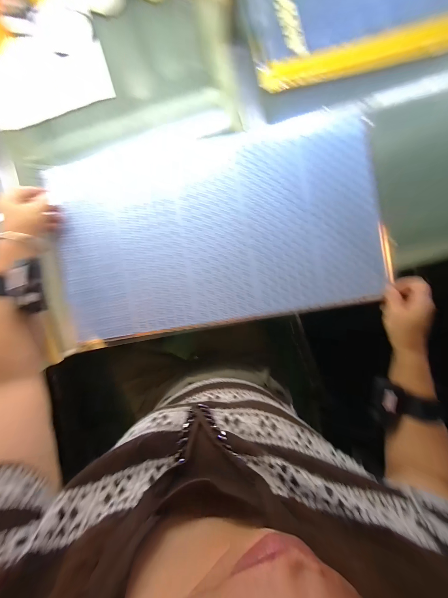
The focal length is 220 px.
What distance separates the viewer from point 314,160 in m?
0.39

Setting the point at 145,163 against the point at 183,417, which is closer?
the point at 183,417

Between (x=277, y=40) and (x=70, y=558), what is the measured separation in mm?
728

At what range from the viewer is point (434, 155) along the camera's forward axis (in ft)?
1.61

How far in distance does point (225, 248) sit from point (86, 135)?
1.153 feet

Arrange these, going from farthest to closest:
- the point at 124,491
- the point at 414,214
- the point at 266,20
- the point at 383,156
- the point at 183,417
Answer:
the point at 383,156 → the point at 414,214 → the point at 266,20 → the point at 183,417 → the point at 124,491

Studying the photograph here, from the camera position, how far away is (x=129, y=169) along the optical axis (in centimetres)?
46.4

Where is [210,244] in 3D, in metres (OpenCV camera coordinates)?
(-0.026, -0.105, 0.414)

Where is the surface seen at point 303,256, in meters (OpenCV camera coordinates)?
(0.150, -0.080, 0.409)

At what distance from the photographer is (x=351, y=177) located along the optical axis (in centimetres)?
39.0

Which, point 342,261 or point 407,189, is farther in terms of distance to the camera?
point 407,189

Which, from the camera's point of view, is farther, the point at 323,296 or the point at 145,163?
the point at 145,163

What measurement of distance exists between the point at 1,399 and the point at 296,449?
1.107 feet

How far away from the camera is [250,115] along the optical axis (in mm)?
426

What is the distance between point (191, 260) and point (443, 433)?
0.48 meters

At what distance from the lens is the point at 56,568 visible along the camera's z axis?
145mm

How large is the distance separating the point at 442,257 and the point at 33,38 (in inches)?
37.46

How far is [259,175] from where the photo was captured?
0.41 metres

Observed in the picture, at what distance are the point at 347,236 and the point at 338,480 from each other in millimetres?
373

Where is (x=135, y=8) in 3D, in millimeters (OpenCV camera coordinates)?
(-180, -593, 441)

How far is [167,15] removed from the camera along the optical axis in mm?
473

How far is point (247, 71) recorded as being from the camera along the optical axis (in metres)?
0.41

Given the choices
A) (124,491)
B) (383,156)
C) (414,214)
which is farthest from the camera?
(383,156)
